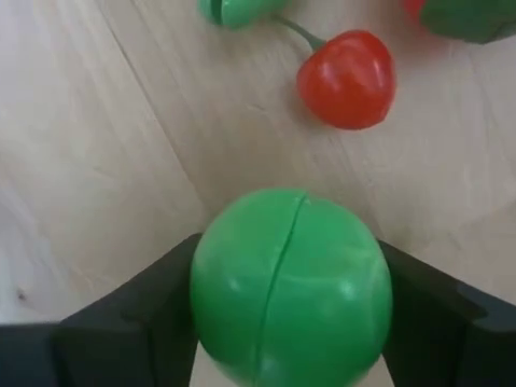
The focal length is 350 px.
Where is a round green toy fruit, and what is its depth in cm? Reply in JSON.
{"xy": [292, 282], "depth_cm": 6.9}
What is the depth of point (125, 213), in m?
0.110
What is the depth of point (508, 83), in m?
0.108
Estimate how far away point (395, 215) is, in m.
0.113
